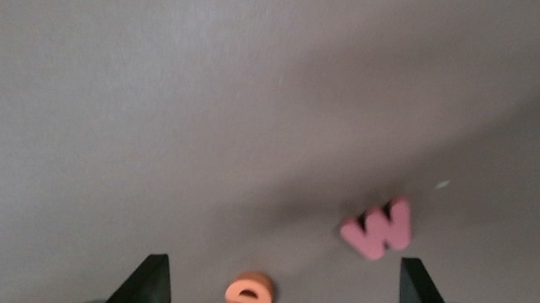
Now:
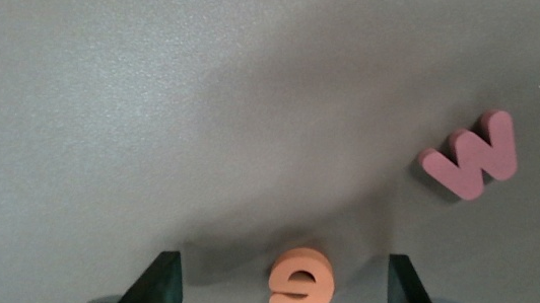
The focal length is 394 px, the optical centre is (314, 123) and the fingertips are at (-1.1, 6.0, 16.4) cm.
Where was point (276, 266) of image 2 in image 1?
[232, 284]
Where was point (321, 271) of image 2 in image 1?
[263, 293]
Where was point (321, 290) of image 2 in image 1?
out of view
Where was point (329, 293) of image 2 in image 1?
out of view
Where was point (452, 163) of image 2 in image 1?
[362, 232]
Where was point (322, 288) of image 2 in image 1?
out of view
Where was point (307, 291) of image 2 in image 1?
out of view
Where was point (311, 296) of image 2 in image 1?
out of view
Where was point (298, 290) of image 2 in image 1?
[245, 302]
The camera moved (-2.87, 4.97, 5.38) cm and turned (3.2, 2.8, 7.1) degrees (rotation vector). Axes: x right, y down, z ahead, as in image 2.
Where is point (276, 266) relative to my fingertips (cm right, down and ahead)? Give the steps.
In image 1: (232, 284)
Lens distortion: small
Corrected for the turn = (232, 284) rotated by (-3.2, -2.8, -7.1) degrees = (232, 323)
Parallax in y = 323 - 266 = 57 px
Pixels from centre = 323 - 123 = 200 px
Depth = (focal length · move down - pixels from centre · move ahead) / parallax = (394 · 4.97 - 200 · 5.38) / 57 = (1958.18 - 1076) / 57 = 882.18 / 57 = 15.5 cm
Right of the camera = (x - centre x) · depth / focal length = (276 - 314) · 15.5 / 394 = -1.5 cm
Down from the camera = (y - centre y) · depth / focal length = (266 - 123) · 15.5 / 394 = 5.6 cm
Offset = (right, down, depth) - fingertips = (-1.5, 5.6, 15.5) - (-1.1, 6.0, 16.4) = (-0.4, -0.4, -0.9) cm
Would the fingertips close on that exact spot? yes
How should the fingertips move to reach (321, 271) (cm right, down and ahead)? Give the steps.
In image 1: (263, 293)
Lens distortion: small
Corrected for the turn = (263, 293) rotated by (-3.2, -2.8, -7.1) degrees = (265, 327)
Parallax in x = 265 - 321 = -56 px
Pixels from centre = 265 - 314 = -49 px
Depth = (focal length · move right - pixels from centre · move ahead) / parallax = (394 · (-2.87) - (-49) · 5.38) / (-56) = (-1130.78 - (-263.62)) / (-56) = -867.16 / (-56) = 15.5 cm
Right of the camera = (x - centre x) · depth / focal length = (321 - 314) · 15.5 / 394 = 0.3 cm
Down from the camera = (y - centre y) · depth / focal length = (271 - 123) · 15.5 / 394 = 5.8 cm
Offset = (right, down, depth) - fingertips = (0.3, 5.8, 15.5) - (-1.1, 6.0, 16.4) = (1.4, -0.2, -0.9) cm
Would the fingertips close on that exact spot? yes
